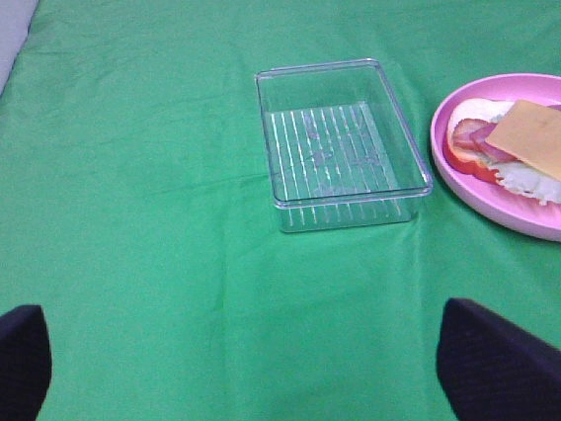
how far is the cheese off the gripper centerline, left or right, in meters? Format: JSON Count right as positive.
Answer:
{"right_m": 0.259}
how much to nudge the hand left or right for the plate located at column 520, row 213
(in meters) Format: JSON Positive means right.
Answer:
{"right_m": 0.246}
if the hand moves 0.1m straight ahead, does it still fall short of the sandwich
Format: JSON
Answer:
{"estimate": true}
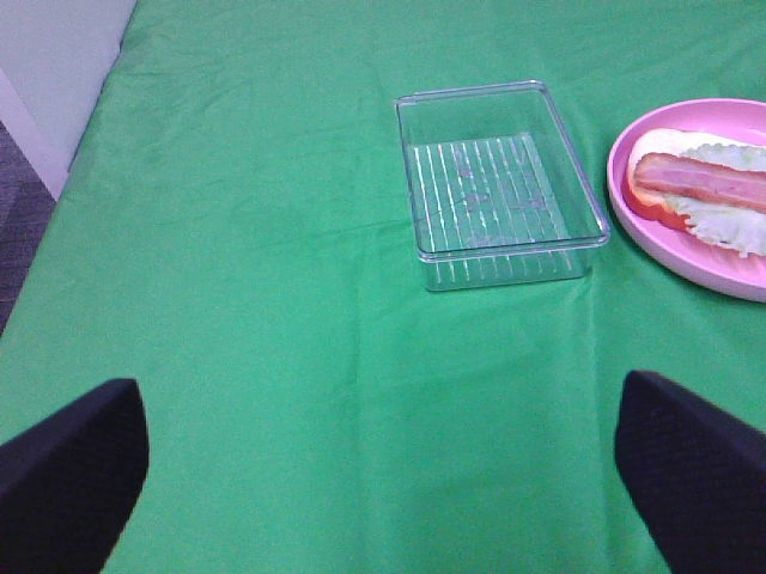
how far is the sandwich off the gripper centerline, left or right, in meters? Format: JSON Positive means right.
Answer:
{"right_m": 0.244}
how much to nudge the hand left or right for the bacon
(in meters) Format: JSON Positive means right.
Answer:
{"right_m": 0.221}
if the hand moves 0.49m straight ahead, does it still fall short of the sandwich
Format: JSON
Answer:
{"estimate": false}
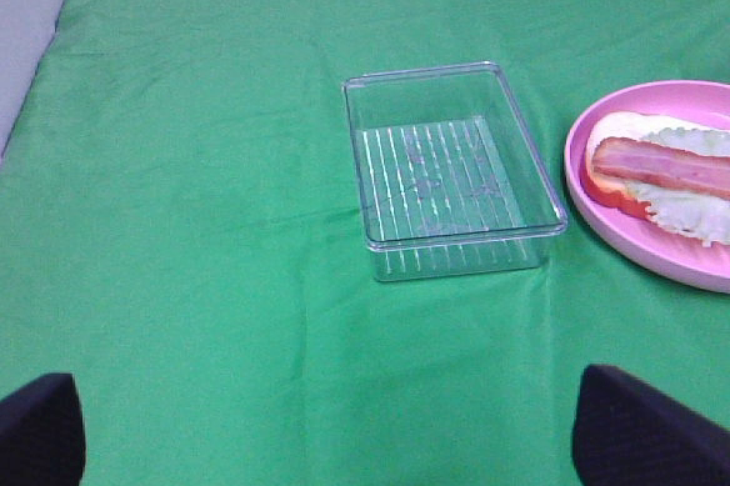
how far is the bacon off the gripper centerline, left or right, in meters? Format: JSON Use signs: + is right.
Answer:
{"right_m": 0.221}
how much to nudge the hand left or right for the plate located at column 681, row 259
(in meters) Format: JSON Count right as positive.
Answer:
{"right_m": 0.247}
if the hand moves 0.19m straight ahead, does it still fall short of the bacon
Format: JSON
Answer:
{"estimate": true}
